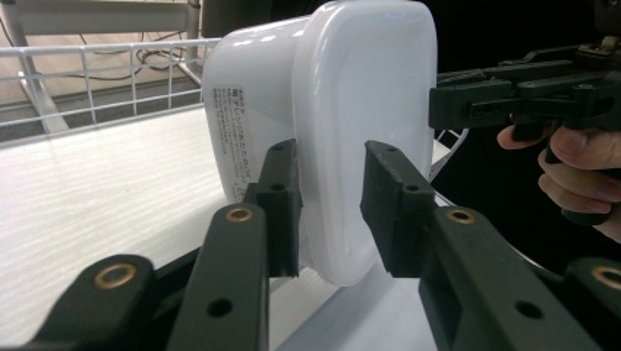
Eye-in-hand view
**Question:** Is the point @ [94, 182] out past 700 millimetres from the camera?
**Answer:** no

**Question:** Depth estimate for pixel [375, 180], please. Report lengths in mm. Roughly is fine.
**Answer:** 100 millimetres

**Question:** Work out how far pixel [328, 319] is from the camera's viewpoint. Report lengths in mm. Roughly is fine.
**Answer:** 367 millimetres

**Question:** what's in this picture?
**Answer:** A white lidded plastic container with a printed label sits between black gripper jaws over a white surface with a wire rail, while a hand at the right holds another black gripper against it.

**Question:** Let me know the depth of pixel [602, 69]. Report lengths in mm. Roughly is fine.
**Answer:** 176 millimetres

